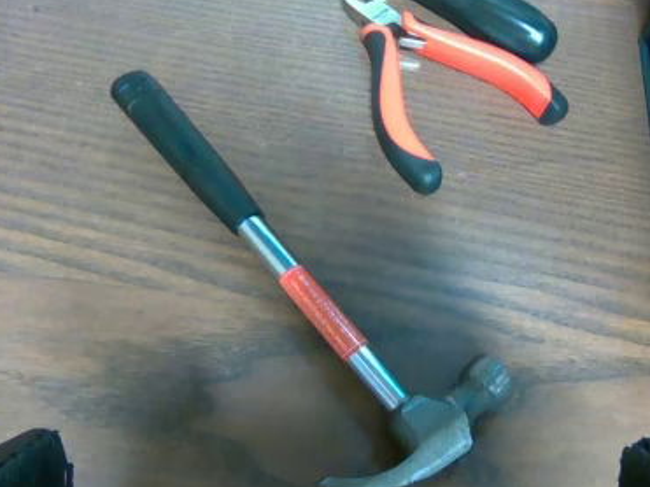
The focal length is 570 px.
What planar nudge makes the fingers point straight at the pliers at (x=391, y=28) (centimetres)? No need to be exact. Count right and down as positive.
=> (+2, -6)
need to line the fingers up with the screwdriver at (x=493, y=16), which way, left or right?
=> right
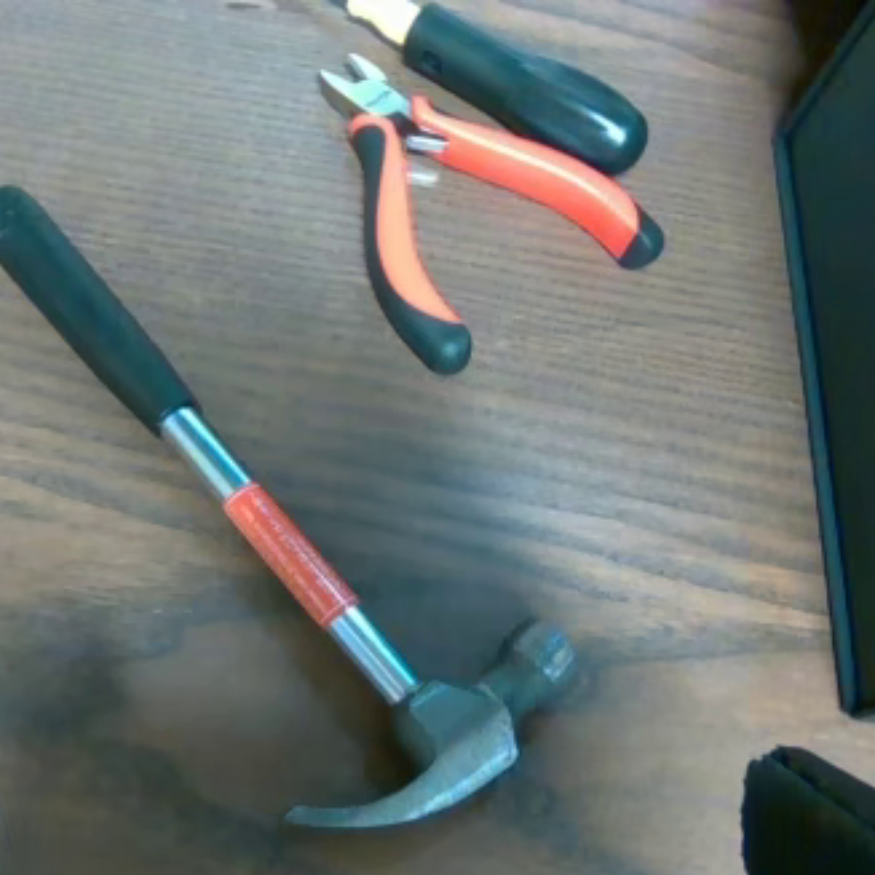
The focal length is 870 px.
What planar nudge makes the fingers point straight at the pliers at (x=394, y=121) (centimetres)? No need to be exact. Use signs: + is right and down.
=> (+2, -6)
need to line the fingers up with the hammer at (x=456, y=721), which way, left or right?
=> right
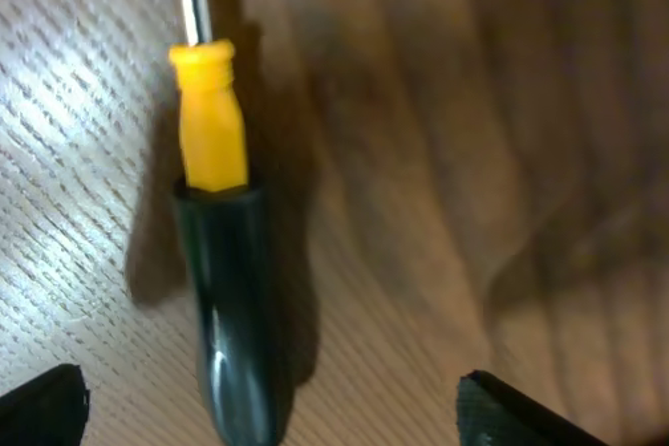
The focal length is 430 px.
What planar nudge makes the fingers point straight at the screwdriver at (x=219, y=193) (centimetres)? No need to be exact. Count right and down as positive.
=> (-1, -5)
